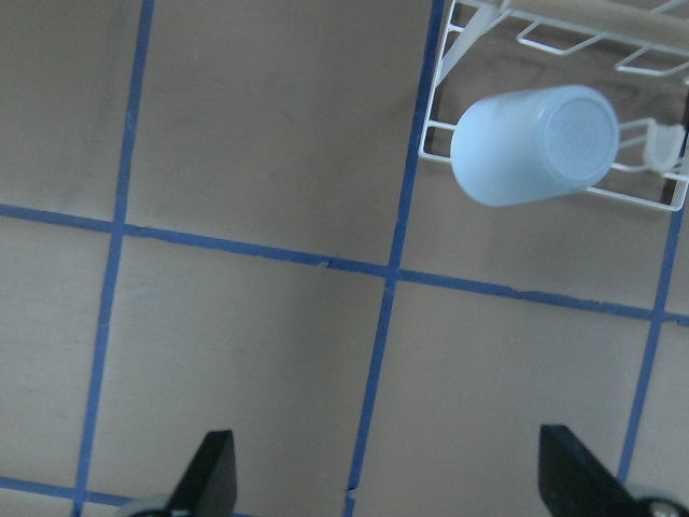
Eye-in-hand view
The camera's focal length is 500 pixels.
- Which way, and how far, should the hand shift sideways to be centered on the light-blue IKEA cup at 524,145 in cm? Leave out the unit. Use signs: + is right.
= 9
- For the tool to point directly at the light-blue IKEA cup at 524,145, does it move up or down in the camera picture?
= up
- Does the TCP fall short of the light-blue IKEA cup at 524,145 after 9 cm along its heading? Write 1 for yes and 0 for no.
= 1
